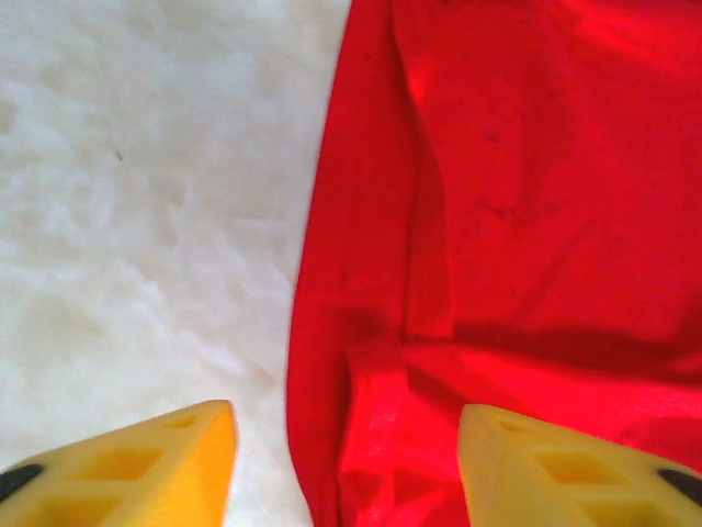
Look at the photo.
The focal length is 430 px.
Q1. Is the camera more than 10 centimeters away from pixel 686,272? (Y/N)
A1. Y.

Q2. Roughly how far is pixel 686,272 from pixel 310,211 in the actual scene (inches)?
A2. About 8.1 inches.

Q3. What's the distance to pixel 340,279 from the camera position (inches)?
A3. About 7.5 inches.

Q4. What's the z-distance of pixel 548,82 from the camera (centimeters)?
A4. About 22.0 centimeters.

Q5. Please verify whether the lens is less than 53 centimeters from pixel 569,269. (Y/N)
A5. Y.

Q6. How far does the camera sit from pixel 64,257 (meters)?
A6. About 0.169 meters.

